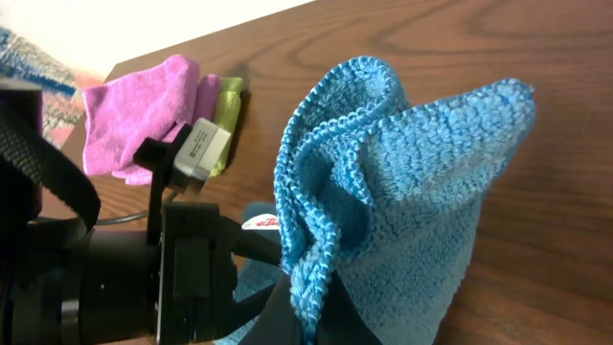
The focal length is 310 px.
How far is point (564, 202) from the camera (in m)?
0.18
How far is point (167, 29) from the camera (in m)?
0.61
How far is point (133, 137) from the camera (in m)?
0.35
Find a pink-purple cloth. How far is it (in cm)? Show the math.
Location: (139, 108)
Edges: (84, 149), (216, 97)
Size in the image = √((216 - 84)² + (149 - 97)²) = 142 px
Actual size ≈ 16.9 cm
Depth = focal length × actual size / size in the image = 310 × 16.9 / 142 = 36.9 cm
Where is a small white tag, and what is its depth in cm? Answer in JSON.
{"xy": [264, 221], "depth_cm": 26.4}
